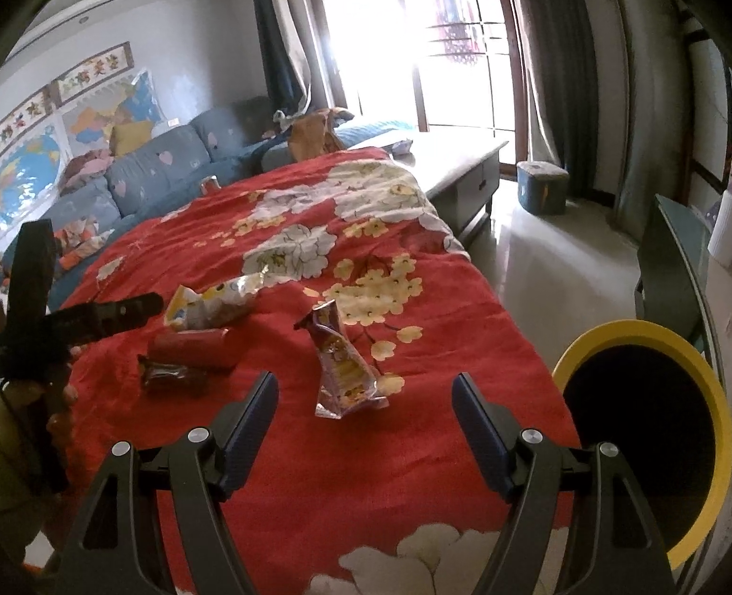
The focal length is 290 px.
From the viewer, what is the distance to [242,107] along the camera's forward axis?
2.273 meters

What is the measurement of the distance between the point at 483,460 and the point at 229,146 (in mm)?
2927

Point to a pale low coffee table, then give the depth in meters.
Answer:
(463, 153), 1.028 meters

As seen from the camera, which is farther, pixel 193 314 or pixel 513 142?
pixel 513 142

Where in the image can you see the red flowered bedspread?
(187, 257)

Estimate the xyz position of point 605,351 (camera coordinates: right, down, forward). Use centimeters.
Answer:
(24.4, 5.4, 21.8)

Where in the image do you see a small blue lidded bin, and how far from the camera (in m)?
[542, 187], 1.257 m

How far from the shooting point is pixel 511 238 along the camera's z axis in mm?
1254

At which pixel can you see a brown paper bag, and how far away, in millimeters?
[313, 134], 870 millimeters

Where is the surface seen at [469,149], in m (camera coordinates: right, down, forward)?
(0.437, -0.626, 1.066)

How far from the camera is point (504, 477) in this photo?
61mm

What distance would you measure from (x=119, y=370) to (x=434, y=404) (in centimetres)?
29.5

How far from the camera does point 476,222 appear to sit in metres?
1.257

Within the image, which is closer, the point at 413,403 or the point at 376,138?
the point at 413,403

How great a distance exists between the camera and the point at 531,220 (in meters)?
1.342

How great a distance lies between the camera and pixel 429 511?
101 millimetres

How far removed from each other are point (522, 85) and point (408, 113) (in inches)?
39.79

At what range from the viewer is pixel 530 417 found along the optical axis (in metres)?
0.128

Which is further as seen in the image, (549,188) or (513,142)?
(513,142)

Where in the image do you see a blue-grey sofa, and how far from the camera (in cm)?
(145,176), 173.5 cm

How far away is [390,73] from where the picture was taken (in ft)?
6.159

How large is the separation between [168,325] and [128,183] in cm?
245.2
